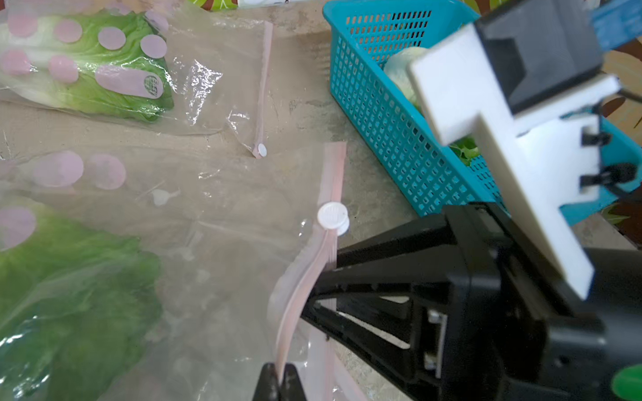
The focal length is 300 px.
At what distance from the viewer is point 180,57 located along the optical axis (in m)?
0.321

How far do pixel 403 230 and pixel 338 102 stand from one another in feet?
1.117

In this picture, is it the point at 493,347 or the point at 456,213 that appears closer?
the point at 493,347

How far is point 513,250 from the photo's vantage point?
0.125 meters

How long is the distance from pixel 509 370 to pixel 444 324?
0.069 feet

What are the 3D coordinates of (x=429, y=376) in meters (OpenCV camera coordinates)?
(0.043, 0.067, 0.125)

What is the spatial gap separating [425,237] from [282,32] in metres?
0.509

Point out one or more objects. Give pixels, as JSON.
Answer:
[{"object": "chinese cabbages", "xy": [31, 319]}]

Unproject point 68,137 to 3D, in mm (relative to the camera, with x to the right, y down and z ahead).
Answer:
(-290, -68, 309)

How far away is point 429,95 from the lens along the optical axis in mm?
105

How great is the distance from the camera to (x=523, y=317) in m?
0.101

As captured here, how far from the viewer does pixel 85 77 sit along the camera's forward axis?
0.283 meters

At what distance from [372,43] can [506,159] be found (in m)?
0.436

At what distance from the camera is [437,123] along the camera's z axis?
106 millimetres

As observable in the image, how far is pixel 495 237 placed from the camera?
13.3 centimetres

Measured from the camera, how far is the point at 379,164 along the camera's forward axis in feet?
1.381

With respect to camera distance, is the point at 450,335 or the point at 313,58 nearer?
the point at 450,335
